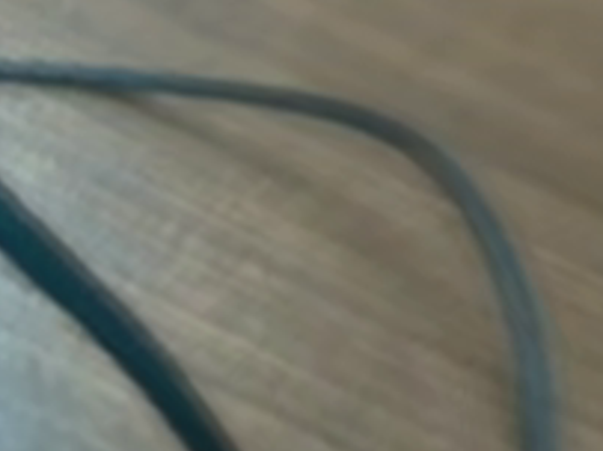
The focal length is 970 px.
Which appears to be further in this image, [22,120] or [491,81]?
[491,81]

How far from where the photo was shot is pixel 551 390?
20.0 cm

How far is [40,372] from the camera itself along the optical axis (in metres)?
0.185

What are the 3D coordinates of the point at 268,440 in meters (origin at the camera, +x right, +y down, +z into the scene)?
(-0.006, 0.040, 0.187)

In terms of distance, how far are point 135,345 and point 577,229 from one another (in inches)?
3.90

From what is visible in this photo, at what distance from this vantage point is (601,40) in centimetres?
23.7

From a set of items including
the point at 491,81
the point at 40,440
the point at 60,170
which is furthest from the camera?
the point at 491,81

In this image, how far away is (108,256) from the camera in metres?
0.196

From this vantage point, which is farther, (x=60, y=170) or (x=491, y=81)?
(x=491, y=81)

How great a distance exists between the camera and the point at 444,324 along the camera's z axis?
20.2cm

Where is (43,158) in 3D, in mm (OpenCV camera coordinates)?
(-55, -14, 202)

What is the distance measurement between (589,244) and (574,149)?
0.023m

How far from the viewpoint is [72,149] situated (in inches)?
8.03

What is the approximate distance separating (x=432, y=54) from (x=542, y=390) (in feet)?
0.264

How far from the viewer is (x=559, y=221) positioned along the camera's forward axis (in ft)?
0.707

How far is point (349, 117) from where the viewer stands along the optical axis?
0.713 feet

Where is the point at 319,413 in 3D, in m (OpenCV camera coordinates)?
(0.003, 0.036, 0.191)

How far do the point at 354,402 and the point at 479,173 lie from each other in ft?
0.196

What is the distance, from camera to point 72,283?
7.59 inches

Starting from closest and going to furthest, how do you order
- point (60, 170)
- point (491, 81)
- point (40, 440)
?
point (40, 440)
point (60, 170)
point (491, 81)

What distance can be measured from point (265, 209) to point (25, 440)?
0.066 meters

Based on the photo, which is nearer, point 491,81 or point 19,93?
point 19,93

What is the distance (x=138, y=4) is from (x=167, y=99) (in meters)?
0.026
